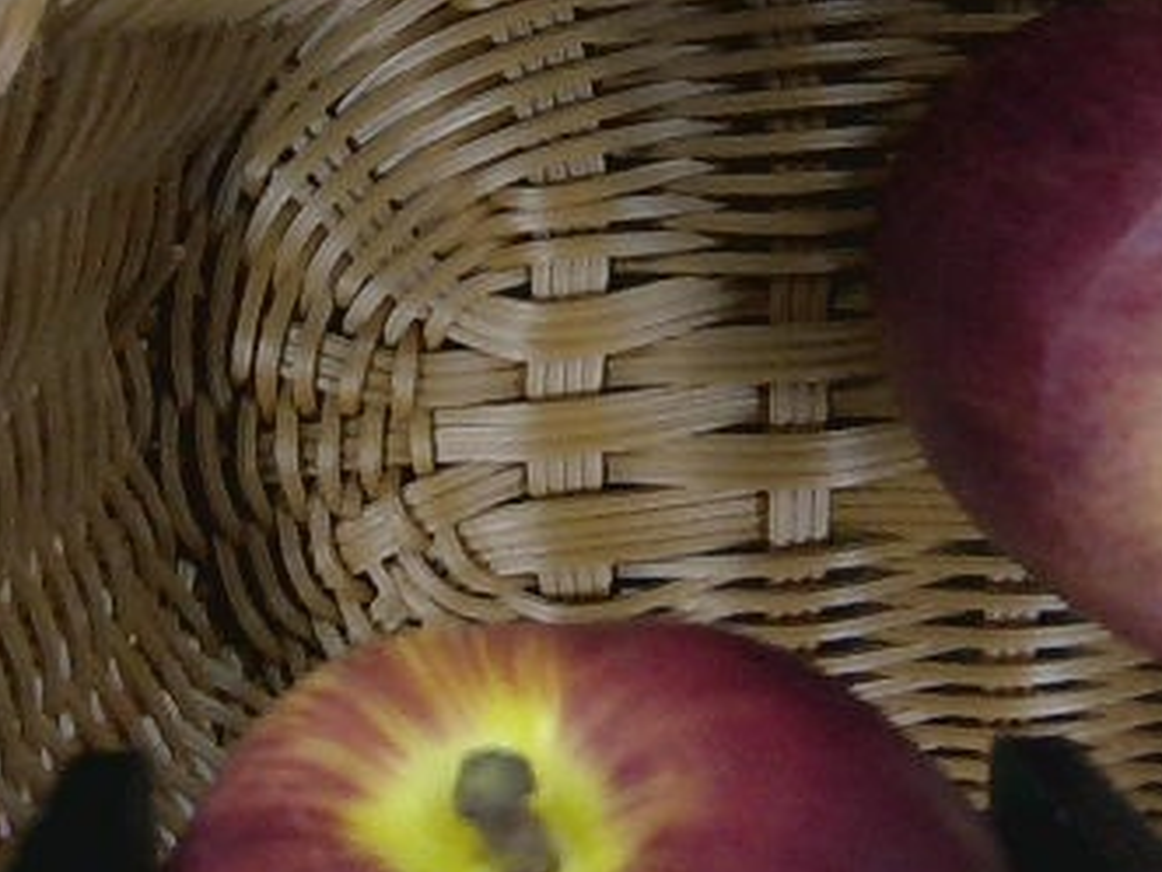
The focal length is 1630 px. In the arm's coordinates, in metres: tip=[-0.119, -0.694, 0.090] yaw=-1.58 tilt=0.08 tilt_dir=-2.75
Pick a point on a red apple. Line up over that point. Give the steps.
Red apple: pixel (554, 838)
Where the gripper would land: (508, 518)
Gap right in the image: about -0.003 m
Gap up in the image: about 0.013 m (measured parallel to the ground, though from here the point appears below the landing spot)
Image right, in the arm's axes = (cos(yaw), sin(yaw)) = (cos(-1.58), sin(-1.58)) = (-0.009, -1.000)
Image up, in the arm's axes = (-sin(yaw), cos(yaw)) = (1.000, -0.009)
Move = gap right * image right + gap up * image up = -0.003 * (-0.009, -1.000) + 0.013 * (1.000, -0.009) = (0.013, 0.003) m
Target = tip + move = (-0.119, -0.694) + (0.013, 0.003) = (-0.106, -0.691) m
Length of the move = sqrt(0.013^2 + 0.003^2) = 0.013 m
Lined up before the move (within 0.02 m)? 0.013 < 0.02, so yes
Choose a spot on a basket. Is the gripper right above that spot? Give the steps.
Basket: pixel (320, 225)
Where the gripper would land: (508, 518)
Gap right in the image: about -0.025 m
Gap up in the image: about 0.044 m
Image right, in the arm's axes = (cos(yaw), sin(yaw)) = (cos(-1.58), sin(-1.58)) = (-0.009, -1.000)
Image up, in the arm's axes = (-sin(yaw), cos(yaw)) = (1.000, -0.009)
Move = gap right * image right + gap up * image up = -0.025 * (-0.009, -1.000) + 0.044 * (1.000, -0.009) = (0.044, 0.025) m
Target = tip + move = (-0.119, -0.694) + (0.044, 0.025) = (-0.075, -0.669) m
Length of the move = sqrt(0.044^2 + 0.025^2) = 0.051 m
Lined up (within 0.02 m)? 0.051 >= 0.02, so no
